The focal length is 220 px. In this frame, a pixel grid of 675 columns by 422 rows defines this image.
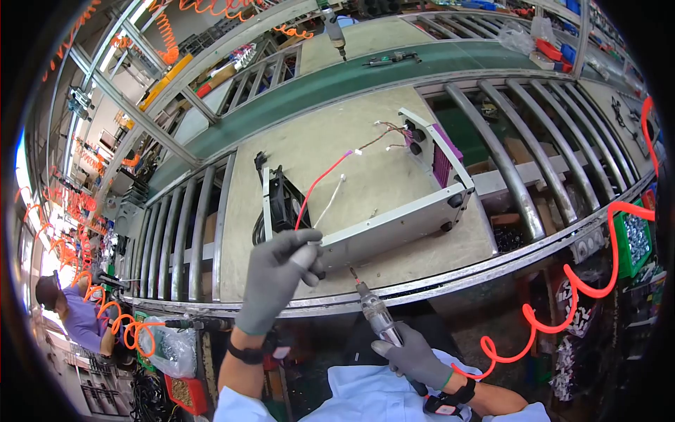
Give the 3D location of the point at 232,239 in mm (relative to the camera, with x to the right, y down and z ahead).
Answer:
(-332, 71, 585)

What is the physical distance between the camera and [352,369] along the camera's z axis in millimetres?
421

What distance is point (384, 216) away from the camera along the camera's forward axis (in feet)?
1.018

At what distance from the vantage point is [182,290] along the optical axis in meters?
0.653

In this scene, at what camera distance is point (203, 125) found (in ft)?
3.460

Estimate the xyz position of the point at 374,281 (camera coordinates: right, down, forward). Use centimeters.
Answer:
(6.2, 13.3, 42.1)

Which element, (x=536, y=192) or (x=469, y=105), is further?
(x=536, y=192)

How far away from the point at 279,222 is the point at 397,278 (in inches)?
9.90

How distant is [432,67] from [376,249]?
0.738 metres

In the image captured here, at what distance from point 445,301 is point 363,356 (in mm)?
728

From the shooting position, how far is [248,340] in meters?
0.238

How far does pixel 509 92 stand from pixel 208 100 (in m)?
2.507

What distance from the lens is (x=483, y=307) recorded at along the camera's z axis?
933 millimetres

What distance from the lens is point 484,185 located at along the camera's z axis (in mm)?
637

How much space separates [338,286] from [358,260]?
0.230ft

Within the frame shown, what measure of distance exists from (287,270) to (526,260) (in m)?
0.460

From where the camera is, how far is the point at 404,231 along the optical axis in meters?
0.408

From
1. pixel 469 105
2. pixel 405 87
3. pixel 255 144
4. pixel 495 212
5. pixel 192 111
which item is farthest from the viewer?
pixel 192 111

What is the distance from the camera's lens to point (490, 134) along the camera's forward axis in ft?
1.584

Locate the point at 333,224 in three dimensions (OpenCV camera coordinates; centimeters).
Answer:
(-2.2, 2.0, 49.2)

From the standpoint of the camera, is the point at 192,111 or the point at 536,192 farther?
the point at 192,111

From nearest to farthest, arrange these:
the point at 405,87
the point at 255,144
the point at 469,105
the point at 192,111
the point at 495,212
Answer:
1. the point at 469,105
2. the point at 405,87
3. the point at 255,144
4. the point at 495,212
5. the point at 192,111
